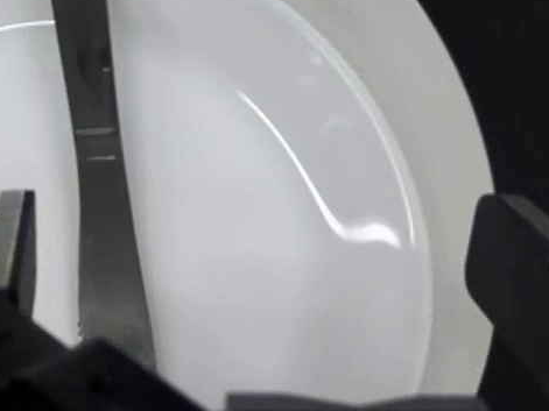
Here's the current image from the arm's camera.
From this vantage point, how far off is the spot at pixel 153,235 in millimeters? Roughly is fine. Reply in plain English.

Roughly 239 mm.

The spot at pixel 456,1 — depth in millimeters? Roughly is fine. Reply in plain English.

Estimated at 235 mm.

Estimate the camera's range to the spot at pixel 473,390. [millimeters] Roughly is fine. Reply in plain English.

The spot at pixel 473,390 sits about 240 mm away.

What's the distance from my viewpoint to the spot at pixel 420,383 in millimeters? Roughly is fine. Reply in plain English.

237 mm from the camera.

distance camera the spot at pixel 458,18
[millimeters] Roughly is fine. Reply in plain English.

Maybe 237 mm.

